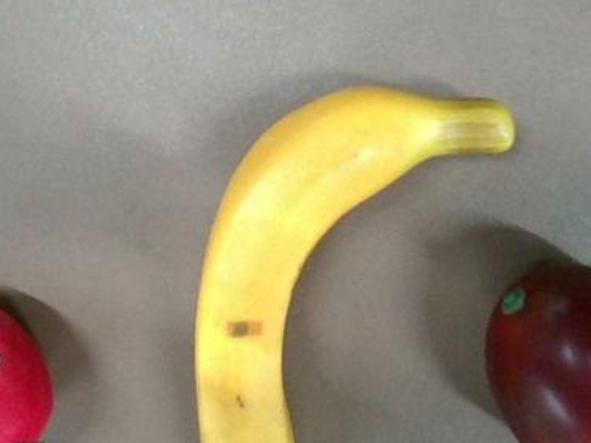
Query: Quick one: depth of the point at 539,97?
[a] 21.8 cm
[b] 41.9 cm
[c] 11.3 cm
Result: a
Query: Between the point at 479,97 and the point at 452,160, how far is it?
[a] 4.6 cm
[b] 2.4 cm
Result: b
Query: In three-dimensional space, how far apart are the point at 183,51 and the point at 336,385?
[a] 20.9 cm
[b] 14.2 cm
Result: b
